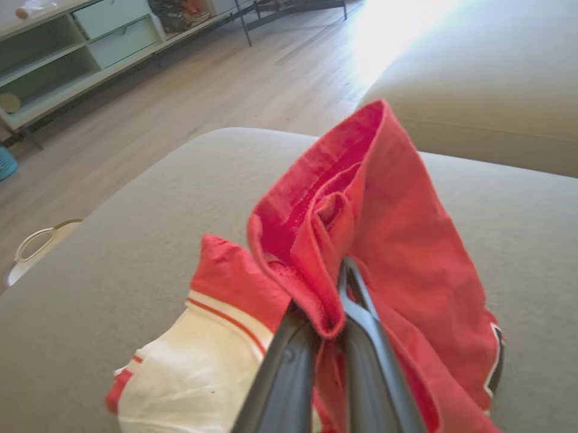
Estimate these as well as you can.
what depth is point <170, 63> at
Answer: It's about 7.7 ft away.
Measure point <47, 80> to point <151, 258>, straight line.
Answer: Straight line: 6.7 ft.
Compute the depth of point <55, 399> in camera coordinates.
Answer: Estimated at 0.9 ft.
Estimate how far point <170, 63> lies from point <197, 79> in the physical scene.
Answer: approx 1.8 ft
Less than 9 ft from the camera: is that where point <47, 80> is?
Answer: yes
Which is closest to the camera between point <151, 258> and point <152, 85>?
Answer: It's point <151, 258>.
